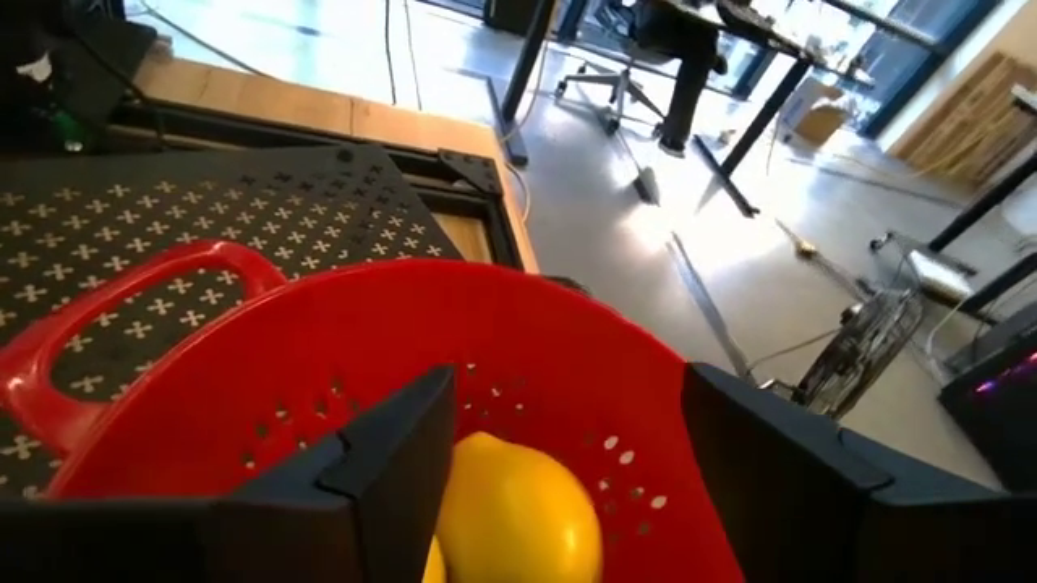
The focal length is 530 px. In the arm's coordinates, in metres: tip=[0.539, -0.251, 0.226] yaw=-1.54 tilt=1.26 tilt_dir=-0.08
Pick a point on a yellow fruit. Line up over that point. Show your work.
Yellow fruit: at (516, 510)
Going straight down, the gripper lands at: (521, 473)
Gap right in the image ~ 0.000 m
Gap up in the image ~ -0.009 m
Image right, in the arm's axes = (cos(yaw), sin(yaw)) = (cos(-1.54), sin(-1.54)) = (0.031, -1.000)
Image up, in the arm's axes = (-sin(yaw), cos(yaw)) = (1.000, 0.031)
Move = gap right * image right + gap up * image up = 0.000 * (0.031, -1.000) + (-0.009) * (1.000, 0.031) = (-0.009, 0.000) m
New position = tip + move = (0.539, -0.251) + (-0.009, 0.000) = (0.530, -0.251) m
Distance to move = sqrt((-0.009)**2 + 0.000**2) = 0.009 m
Lined up already (within 0.02 m)? 0.009 < 0.02, so yes
